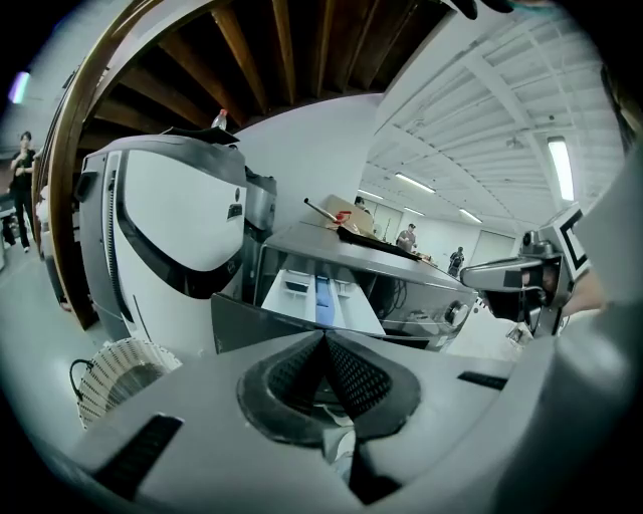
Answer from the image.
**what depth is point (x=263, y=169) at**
1.37 m

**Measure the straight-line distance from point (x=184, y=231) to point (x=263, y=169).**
1.36 m

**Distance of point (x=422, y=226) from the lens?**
5.03 m

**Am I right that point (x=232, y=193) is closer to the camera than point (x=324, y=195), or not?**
Yes

